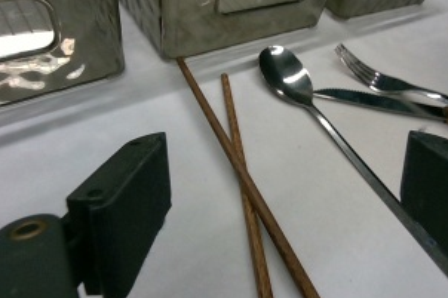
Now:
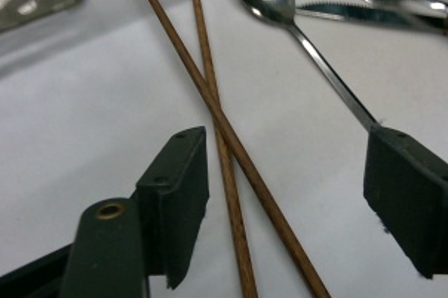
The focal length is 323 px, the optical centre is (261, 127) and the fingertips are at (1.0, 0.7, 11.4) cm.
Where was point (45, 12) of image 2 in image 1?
[87, 80]
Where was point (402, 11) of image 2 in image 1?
[406, 100]
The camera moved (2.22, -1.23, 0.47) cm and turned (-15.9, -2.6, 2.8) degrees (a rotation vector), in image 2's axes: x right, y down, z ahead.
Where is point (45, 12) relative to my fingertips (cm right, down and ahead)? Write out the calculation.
In image 1: (87, 80)
Lens distortion: small
With the camera's turn undone = (87, 80) rotated by (15.9, 2.6, -2.8) degrees = (88, -6)
Parallax in x = 88 − 45 = 43 px
Pixels from centre = 88 − 261 = -173 px
Depth = (focal length × move right − pixels from centre × move ahead) ÷ parallax = (323 × 2.22 − (-173) × 0.47) ÷ 43 = (717.06 − (-81.31)) ÷ 43 = 798.37 ÷ 43 = 18.6 cm
Right of the camera ≈ -12.6 cm
Down from the camera ≈ -6.7 cm
From the fingertips = (right, down, depth) − fingertips = (-12.6, -6.7, 18.6) − (1.0, 0.7, 11.4) = (-13.6, -7.4, 7.2) cm
Between the fingers? no
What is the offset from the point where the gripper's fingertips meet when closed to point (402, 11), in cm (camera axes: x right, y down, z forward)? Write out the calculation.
In image 1: (406, 100)
Lens distortion: small
With the camera's turn undone = (406, 100) rotated by (15.9, 2.6, -2.8) degrees = (431, -5)
Parallax in x = 431 − 402 = 29 px
Pixels from centre = 431 − 261 = 170 px
Depth = (focal length × move right − pixels from centre × move ahead) ÷ parallax = (323 × 2.22 − 170 × 0.47) ÷ 29 = (717.06 − 79.9) ÷ 29 = 637.16 ÷ 29 = 22.0 cm
Right of the camera = (x − centre x) × depth ÷ focal length = (402 − 261) × 22.0 ÷ 323 = 9.6 cm
Down from the camera = (y − centre y) × depth ÷ focal length = (11 − 127) × 22.0 ÷ 323 = -7.9 cm
From the fingertips = (right, down, depth) − fingertips = (9.6, -7.9, 22.0) − (1.0, 0.7, 11.4) = (8.6, -8.6, 10.6) cm
Between the fingers? no
